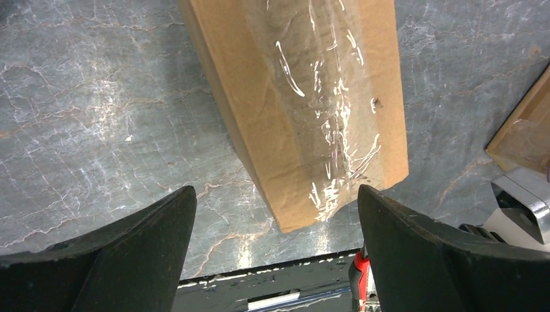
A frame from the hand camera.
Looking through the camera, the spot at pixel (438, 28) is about 0.29m away.
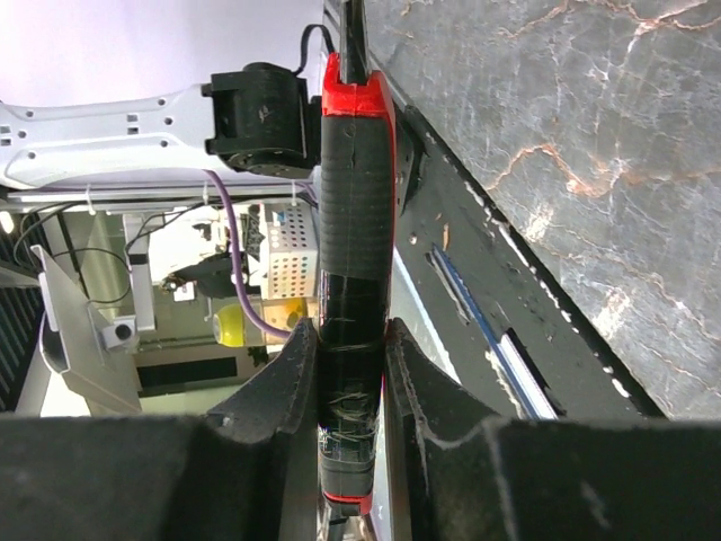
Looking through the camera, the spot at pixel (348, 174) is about 0.11m away.
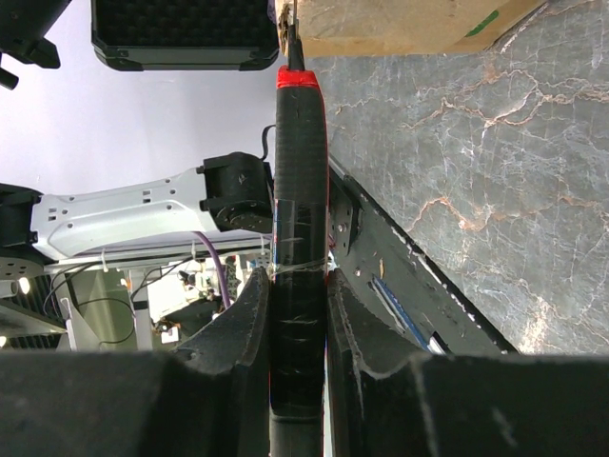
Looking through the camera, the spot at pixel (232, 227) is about 0.48m away.
